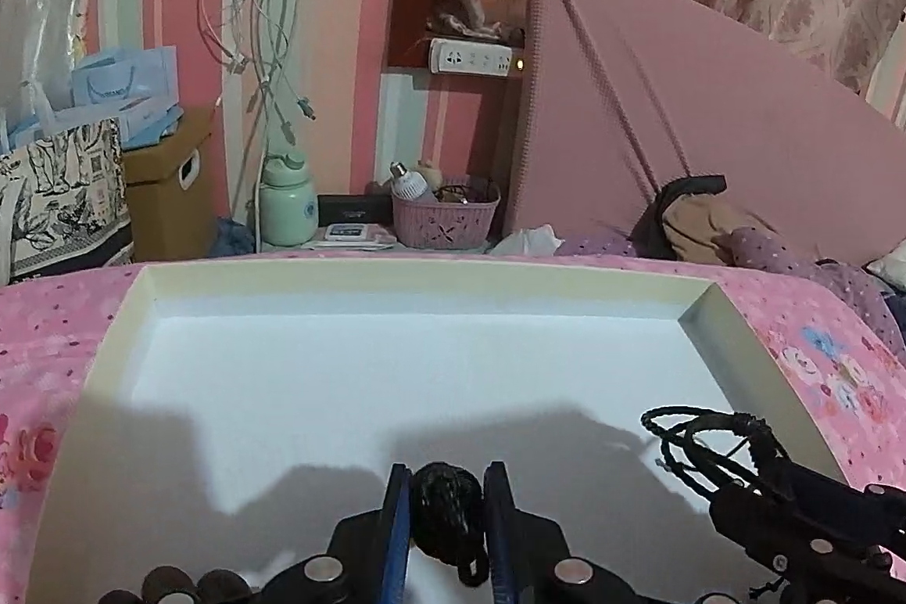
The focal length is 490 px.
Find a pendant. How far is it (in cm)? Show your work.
Position in the image: (442, 507)
Opposite edges: (444, 462), (450, 565)
Apparent span = sqrt((450 - 444)**2 + (565 - 462)**2) = 103 px
Real span ~ 2.4 cm
Depth = focal length * real span / apparent span = 490 * 2.4 / 103 = 11.4 cm
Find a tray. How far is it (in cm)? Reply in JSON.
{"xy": [414, 274], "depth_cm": 23.8}
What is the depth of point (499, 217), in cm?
88.4
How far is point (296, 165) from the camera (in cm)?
75.4
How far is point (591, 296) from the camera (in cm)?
26.3
